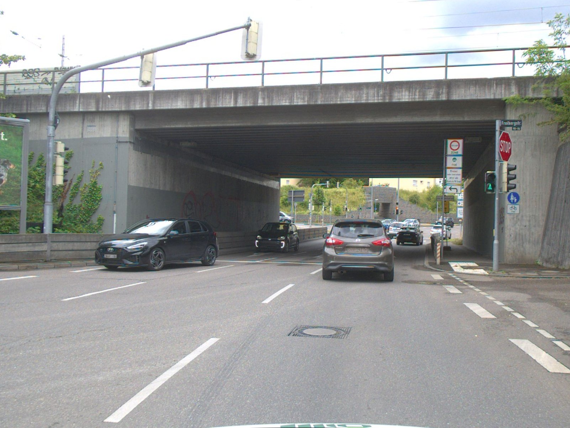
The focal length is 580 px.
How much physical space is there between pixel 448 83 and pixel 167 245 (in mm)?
11186

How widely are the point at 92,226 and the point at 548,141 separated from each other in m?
17.7

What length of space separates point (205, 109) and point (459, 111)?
9594 millimetres

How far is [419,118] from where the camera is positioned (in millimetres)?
21197

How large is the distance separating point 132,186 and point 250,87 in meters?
6.18

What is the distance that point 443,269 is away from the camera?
59.7ft

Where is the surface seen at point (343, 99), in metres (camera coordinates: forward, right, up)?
(21.08, 2.14, 4.00)

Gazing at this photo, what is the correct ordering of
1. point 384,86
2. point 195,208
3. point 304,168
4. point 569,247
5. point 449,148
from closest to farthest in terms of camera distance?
1. point 569,247
2. point 384,86
3. point 449,148
4. point 195,208
5. point 304,168

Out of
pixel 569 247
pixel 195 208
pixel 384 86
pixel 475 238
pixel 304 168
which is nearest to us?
pixel 569 247

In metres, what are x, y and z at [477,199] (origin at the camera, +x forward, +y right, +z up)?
(31.58, 10.65, 0.76)

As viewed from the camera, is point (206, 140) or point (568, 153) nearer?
point (568, 153)

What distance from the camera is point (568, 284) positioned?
1354 centimetres

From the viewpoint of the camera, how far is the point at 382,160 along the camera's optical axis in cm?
3288

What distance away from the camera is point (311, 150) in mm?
29295

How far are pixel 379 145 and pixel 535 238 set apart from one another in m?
9.44

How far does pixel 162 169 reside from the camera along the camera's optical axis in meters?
26.5

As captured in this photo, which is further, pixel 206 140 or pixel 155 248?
pixel 206 140

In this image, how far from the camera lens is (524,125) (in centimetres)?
1666

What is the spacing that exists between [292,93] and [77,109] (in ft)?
29.6

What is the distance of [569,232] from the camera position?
58.2ft

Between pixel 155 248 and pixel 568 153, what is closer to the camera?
pixel 155 248

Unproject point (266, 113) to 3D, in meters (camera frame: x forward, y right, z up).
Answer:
(22.62, -0.73, 3.76)

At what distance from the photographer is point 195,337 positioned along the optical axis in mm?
7179
